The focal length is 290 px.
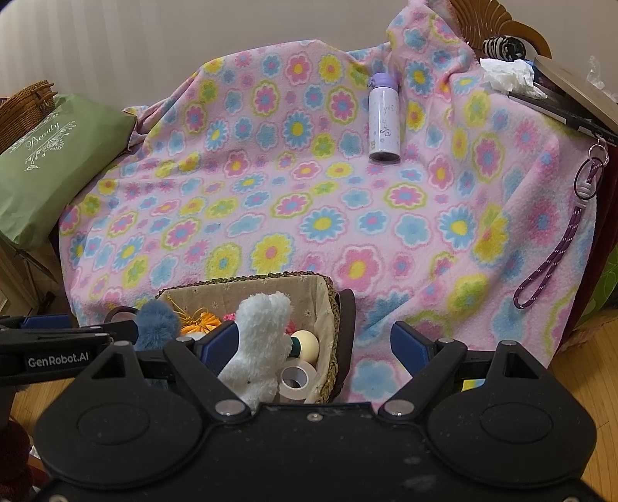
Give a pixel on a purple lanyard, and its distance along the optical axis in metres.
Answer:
(556, 251), 0.199 metres

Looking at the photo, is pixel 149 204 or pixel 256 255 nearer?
pixel 256 255

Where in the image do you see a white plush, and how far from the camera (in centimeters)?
[258,340], 20.5 centimeters

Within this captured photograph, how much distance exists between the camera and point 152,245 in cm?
41.3

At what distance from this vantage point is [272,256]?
14.19 inches

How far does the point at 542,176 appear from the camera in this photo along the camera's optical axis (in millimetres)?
197

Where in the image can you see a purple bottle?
(384,119)

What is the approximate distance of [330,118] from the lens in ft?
1.795

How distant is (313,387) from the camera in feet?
0.816

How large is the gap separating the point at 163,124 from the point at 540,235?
0.756 m

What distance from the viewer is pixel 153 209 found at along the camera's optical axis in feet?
1.658

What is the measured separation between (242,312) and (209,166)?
49.2cm

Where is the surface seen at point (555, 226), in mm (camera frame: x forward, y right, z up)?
(203, 225, 27)

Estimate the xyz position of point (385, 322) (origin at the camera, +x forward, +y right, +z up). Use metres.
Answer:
(0.304, 0.075, -0.073)

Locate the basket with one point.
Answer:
[247,290]

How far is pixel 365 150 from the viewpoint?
1.827ft

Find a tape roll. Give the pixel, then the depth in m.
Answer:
(295, 377), 0.266 m

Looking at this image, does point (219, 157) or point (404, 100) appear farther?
point (219, 157)

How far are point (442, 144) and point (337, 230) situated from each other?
0.826 ft

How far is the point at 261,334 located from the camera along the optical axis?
0.675 feet

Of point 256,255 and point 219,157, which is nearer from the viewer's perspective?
point 256,255

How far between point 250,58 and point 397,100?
32.8 cm
